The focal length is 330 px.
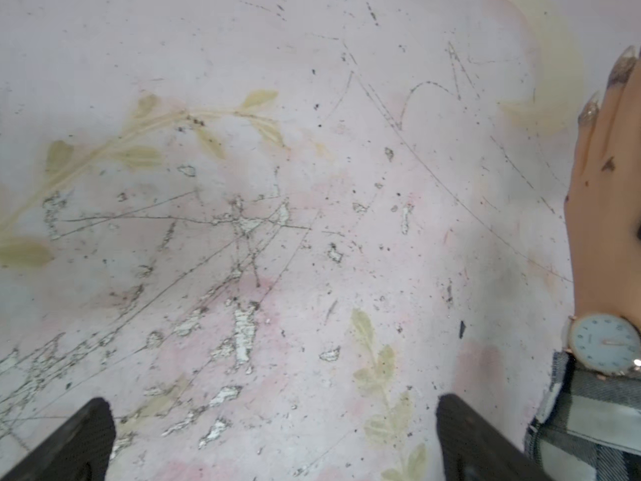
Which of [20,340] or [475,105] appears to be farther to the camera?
[475,105]

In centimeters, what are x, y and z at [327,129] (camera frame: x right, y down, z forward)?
(0.4, -7.6, 24.5)

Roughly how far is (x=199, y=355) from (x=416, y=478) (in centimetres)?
17.1

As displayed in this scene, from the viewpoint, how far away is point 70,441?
7.2cm

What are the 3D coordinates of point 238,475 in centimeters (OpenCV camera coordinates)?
(-4.9, 12.8, 19.4)

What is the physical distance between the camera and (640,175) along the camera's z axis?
0.722 feet

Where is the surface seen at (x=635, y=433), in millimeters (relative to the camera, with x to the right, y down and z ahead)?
(154, 89, 194)

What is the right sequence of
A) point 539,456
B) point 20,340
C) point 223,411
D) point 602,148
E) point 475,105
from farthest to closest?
point 475,105 > point 602,148 > point 539,456 > point 223,411 > point 20,340

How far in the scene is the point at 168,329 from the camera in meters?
0.185

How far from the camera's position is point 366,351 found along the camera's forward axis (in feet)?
0.786

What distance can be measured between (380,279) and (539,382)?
167 mm

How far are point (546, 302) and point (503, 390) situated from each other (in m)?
0.086

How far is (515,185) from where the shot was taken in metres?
0.322

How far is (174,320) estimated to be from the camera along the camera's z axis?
0.613 feet

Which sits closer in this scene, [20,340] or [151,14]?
[20,340]

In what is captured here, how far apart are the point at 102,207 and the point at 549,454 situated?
28.7cm

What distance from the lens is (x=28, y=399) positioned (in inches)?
6.01

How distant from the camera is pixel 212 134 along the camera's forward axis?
20.7 centimetres

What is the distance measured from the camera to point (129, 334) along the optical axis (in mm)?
176

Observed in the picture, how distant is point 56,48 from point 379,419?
0.977ft

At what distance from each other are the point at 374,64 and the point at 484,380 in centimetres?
24.6

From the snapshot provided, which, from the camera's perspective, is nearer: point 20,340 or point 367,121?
point 20,340

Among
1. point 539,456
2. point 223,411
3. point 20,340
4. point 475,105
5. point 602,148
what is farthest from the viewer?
point 475,105
